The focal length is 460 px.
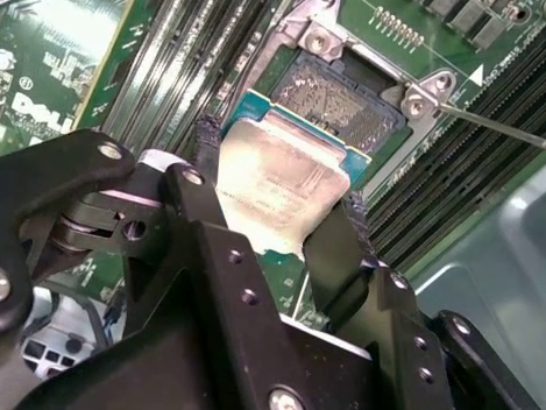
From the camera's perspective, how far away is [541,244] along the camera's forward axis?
19.3cm

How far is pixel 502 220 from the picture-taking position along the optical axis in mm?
213

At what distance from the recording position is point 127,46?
15.2 centimetres

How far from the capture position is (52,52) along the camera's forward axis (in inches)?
6.74

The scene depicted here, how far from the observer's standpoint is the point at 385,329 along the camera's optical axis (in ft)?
0.323

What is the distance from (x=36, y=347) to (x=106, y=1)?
0.213m

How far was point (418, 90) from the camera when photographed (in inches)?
7.04

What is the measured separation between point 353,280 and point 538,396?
88 mm

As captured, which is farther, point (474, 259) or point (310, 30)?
point (474, 259)

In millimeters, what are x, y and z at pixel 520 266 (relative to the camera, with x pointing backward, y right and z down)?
(-196, 101, 25)

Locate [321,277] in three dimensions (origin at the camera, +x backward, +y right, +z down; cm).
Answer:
(-14.3, 1.5, 2.2)

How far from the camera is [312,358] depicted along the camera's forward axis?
0.275 feet

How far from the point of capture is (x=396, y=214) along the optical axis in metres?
0.215

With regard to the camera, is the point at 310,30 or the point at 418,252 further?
the point at 418,252

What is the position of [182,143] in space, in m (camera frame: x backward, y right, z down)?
(-0.192, -0.038, -0.026)

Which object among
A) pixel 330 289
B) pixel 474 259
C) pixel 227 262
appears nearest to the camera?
pixel 227 262

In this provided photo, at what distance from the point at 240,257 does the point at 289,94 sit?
0.110m

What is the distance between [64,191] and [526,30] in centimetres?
16.9

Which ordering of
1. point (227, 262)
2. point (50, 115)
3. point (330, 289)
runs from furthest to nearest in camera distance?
point (50, 115) → point (330, 289) → point (227, 262)

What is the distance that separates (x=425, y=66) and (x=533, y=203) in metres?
0.080

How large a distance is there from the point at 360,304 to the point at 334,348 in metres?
0.033

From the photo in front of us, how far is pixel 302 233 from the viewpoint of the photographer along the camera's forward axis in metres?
0.159

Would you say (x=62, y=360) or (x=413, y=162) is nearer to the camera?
(x=413, y=162)
